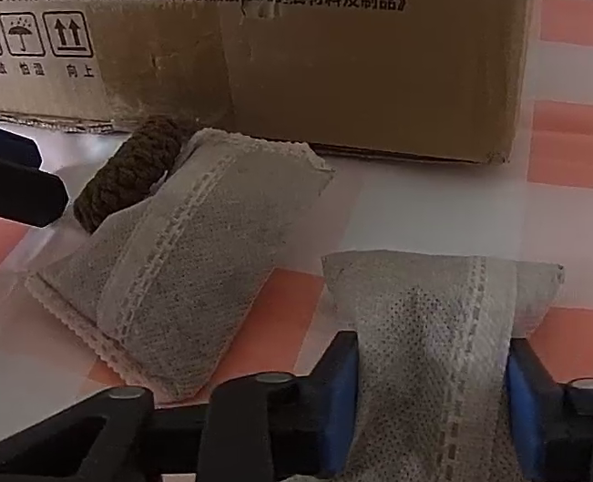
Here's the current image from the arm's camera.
**What's the range from the camera to point (485, 79)?
A. 11.2 cm
B. 6.3 cm
C. 36.0 cm
D. 20.1 cm**
D.

**What distance is point (66, 42) from the camera at?
A. 13.3 cm
B. 24.3 cm
C. 44.2 cm**
B.

**At what distance from the camera does point (407, 182) appear?
A. 45.3 cm
B. 23.2 cm
C. 88.8 cm**
B.

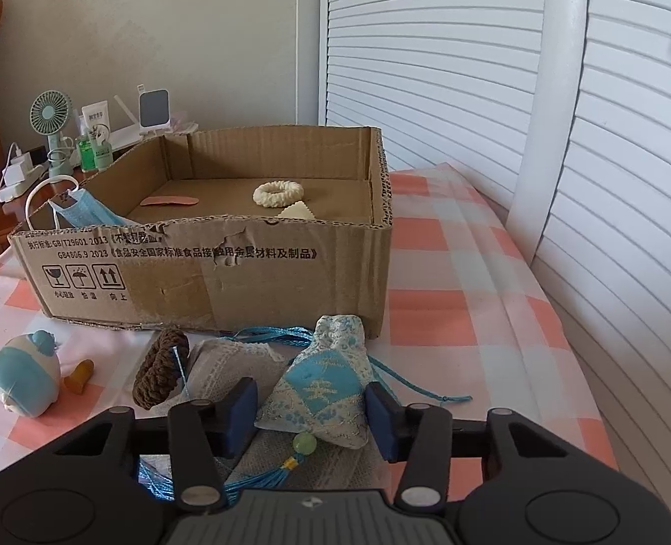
**What's the range from the camera to point (47, 243)?
A. 18.4 cm
B. 9.8 cm**
A.

**What distance is point (468, 271) from the camera at?
A. 53.1 cm
B. 98.8 cm
C. 28.6 cm**
C.

**At what distance from the camera does point (624, 333) appear?
A. 39.4 cm
B. 25.0 cm
C. 15.8 cm**
B.

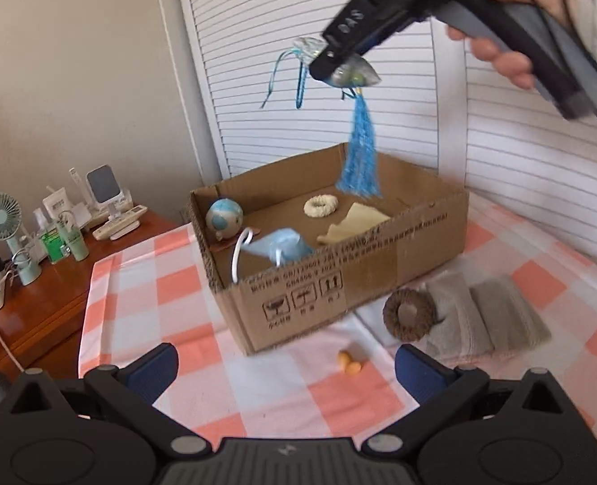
**What's the range from the camera to point (289, 376)?
A. 25.2 cm
B. 14.7 cm
C. 43.1 cm
D. 8.6 cm**
A.

**What distance is point (393, 261) from the camera at?
A. 28.7 cm
B. 52.4 cm**
A.

**At what distance from the camera does point (445, 36) appear?
A. 59.3 cm
B. 88.4 cm
C. 131.6 cm
D. 39.8 cm**
D.

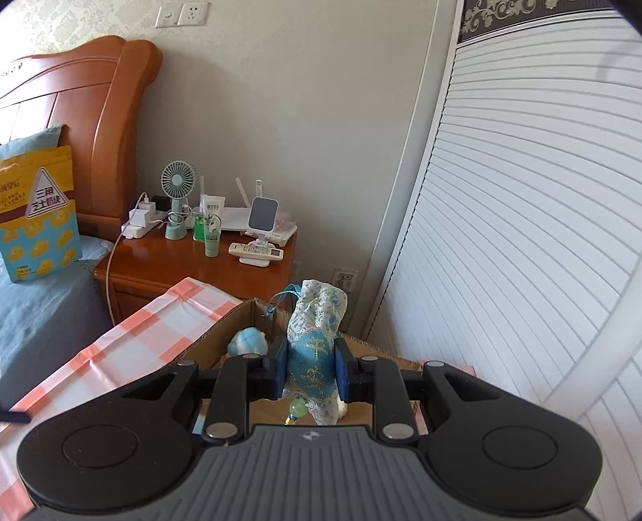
**What's the range from the camera to point (269, 323)?
A. 41.6 cm
B. 26.7 cm
C. 17.1 cm**
A.

**What distance is point (227, 420) from the camera at?
A. 9.7 cm
B. 6.1 cm**
B.

**At what distance from the camera does point (427, 84) appear?
A. 107.2 cm
B. 70.5 cm**
B.

